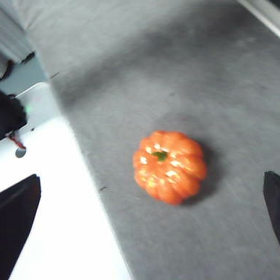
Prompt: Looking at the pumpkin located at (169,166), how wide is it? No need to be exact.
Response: 8 centimetres.

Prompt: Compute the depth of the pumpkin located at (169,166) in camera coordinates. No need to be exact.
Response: 36 centimetres.

